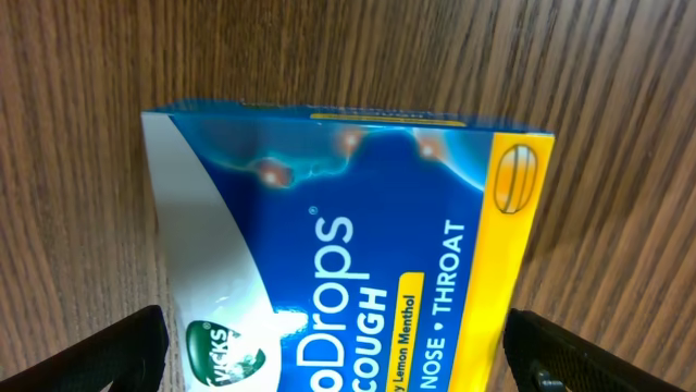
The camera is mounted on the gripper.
the spot at pixel (203, 216) depth from viewpoint - 7.4 centimeters.
Euclidean distance the spot at pixel (364, 273) to the box at (348, 240) - 0.9 centimeters.
the box at (348, 240) depth from viewpoint - 7.6 centimeters.
the spot at pixel (557, 193)–the spot at pixel (575, 138) distance - 1.6 centimeters.
less depth (the spot at pixel (678, 367) vs the spot at pixel (364, 273)) - The spot at pixel (364, 273).
measured depth of the spot at pixel (575, 138) - 9.4 centimeters.
est. distance the spot at pixel (678, 367) to the spot at pixel (203, 216) - 15.9 centimeters.
the spot at pixel (579, 369) camera range - 6.8 centimeters.
